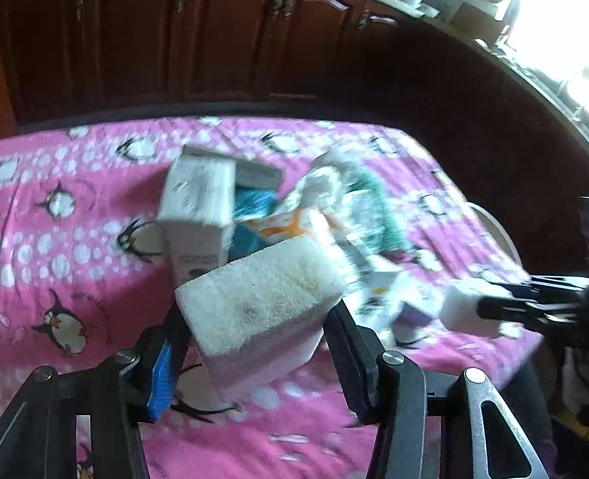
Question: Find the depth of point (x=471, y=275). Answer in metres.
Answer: 0.343 m

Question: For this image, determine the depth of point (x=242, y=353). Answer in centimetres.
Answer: 9.2 cm

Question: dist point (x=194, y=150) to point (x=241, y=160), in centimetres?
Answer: 4.7 cm

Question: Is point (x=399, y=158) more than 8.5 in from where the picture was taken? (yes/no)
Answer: yes

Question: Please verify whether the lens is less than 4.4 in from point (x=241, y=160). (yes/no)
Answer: no

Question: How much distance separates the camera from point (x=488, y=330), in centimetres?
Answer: 19.6 cm

